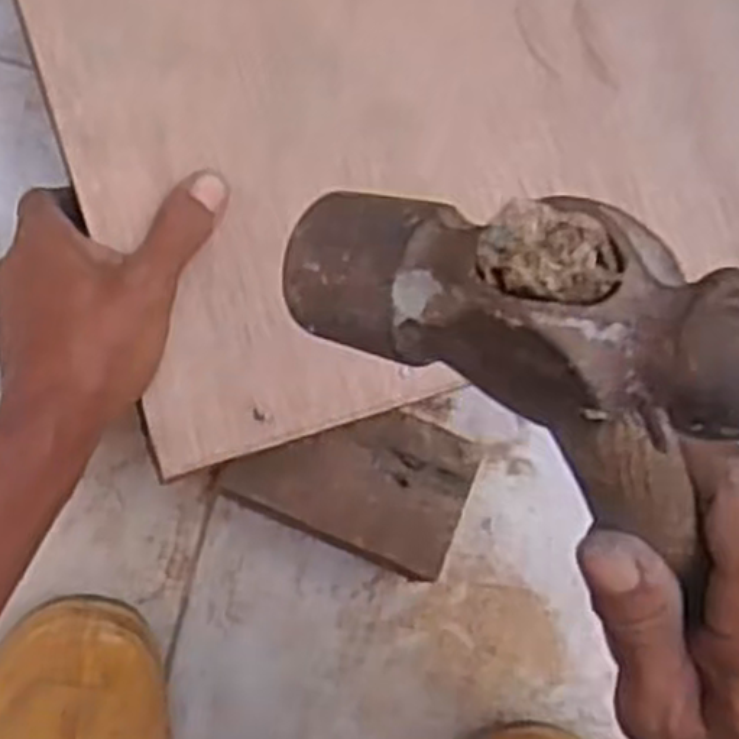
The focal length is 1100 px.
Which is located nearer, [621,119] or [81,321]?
[81,321]

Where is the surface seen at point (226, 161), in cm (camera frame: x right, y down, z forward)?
(-6.1, -8.8, 46.4)

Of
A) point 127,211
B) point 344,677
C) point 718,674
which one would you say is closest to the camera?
point 718,674

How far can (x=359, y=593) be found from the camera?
560mm

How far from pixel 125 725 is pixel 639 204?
33.2cm

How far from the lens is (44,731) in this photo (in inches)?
19.04

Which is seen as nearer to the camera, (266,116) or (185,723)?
(266,116)

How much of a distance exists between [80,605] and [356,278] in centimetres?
31.0

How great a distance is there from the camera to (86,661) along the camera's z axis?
19.18 inches

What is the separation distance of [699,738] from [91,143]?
32.3cm

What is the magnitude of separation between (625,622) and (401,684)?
11.01 inches

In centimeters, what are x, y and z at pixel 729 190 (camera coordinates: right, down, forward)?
(16.2, -8.1, 51.5)

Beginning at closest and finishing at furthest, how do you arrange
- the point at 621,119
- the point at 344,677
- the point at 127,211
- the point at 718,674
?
the point at 718,674 → the point at 127,211 → the point at 621,119 → the point at 344,677

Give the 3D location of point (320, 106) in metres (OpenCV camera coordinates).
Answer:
(-0.022, -0.113, 0.475)

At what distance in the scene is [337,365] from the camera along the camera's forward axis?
465 millimetres

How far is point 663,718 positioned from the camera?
307mm

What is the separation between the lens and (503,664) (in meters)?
0.571

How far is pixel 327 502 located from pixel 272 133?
16.6 centimetres

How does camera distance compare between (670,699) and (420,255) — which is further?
(670,699)

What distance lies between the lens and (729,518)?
0.290 m

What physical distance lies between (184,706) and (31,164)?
283 millimetres

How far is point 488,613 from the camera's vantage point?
571 mm

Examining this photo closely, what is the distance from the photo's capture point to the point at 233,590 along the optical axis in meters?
0.551
